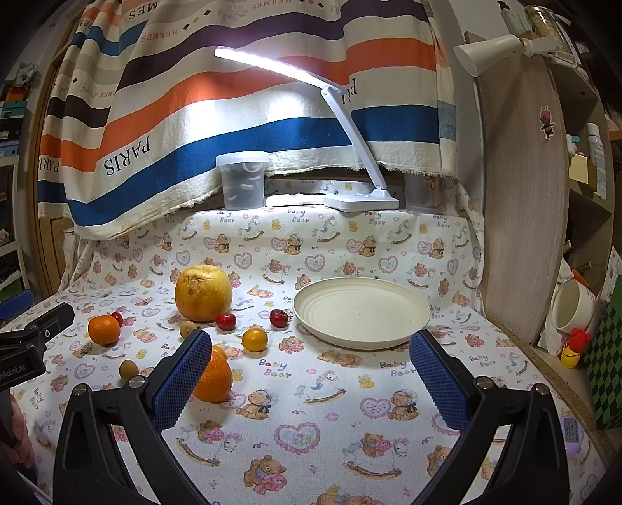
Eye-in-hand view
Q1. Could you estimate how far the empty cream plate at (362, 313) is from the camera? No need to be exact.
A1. Roughly 0.34 metres from the viewpoint.

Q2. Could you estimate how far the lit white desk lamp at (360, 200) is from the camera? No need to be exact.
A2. Roughly 0.38 metres from the viewpoint.

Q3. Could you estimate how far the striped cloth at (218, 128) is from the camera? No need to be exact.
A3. Roughly 0.39 metres from the viewpoint.

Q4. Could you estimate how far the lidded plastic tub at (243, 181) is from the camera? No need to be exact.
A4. Roughly 0.40 metres from the viewpoint.

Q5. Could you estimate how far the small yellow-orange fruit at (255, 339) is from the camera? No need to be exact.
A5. Roughly 0.25 metres from the viewpoint.

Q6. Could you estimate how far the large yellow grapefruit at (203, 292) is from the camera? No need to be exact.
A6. Roughly 0.29 metres from the viewpoint.

